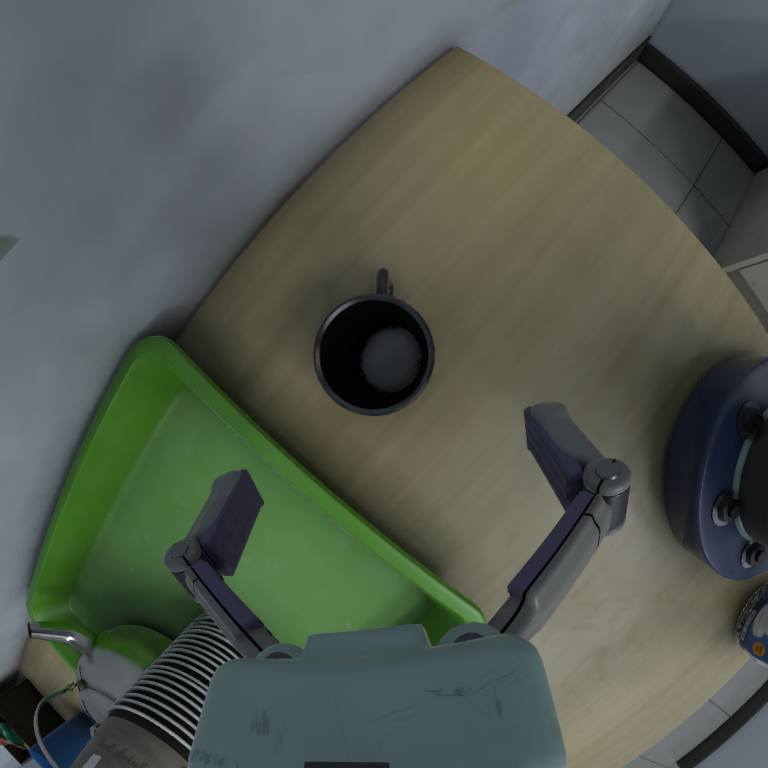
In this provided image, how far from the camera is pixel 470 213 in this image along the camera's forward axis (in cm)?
24.5

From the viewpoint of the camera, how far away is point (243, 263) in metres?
0.263

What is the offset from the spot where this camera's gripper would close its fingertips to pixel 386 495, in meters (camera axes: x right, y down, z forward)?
(0.001, 0.050, 0.131)

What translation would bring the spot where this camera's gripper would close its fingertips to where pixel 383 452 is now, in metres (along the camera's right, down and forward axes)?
(-0.001, 0.020, 0.130)

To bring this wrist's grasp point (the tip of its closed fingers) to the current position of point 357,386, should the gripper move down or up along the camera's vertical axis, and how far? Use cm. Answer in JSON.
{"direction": "up", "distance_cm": 2.3}

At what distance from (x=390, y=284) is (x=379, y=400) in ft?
0.221

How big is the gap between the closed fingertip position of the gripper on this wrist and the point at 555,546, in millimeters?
68

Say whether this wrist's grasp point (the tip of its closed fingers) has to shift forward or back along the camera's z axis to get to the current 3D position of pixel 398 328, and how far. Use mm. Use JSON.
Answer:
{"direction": "forward", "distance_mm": 121}

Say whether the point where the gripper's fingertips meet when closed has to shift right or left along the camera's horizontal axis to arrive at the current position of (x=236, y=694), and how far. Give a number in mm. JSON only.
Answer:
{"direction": "left", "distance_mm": 23}

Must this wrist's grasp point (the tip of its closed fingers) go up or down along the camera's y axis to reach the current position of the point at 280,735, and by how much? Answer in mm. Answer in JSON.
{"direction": "down", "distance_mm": 24}

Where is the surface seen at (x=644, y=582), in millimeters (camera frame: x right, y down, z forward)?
(205, 156, 240)

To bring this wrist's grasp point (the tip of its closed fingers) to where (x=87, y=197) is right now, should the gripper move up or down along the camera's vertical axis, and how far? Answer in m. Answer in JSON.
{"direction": "up", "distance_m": 0.105}

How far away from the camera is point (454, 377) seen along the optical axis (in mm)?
251

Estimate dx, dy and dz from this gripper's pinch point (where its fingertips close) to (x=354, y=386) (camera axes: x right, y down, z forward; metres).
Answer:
(-0.017, -0.023, 0.103)

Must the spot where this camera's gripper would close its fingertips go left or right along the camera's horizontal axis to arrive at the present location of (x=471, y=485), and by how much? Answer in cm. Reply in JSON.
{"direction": "right", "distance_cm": 5.7}

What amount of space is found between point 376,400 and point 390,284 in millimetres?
68

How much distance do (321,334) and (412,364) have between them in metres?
0.080

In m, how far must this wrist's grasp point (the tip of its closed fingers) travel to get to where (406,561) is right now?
0.113

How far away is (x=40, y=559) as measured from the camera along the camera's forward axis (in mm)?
246

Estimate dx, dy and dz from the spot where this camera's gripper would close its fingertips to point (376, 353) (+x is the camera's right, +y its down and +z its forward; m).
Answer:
(-0.005, -0.043, 0.123)
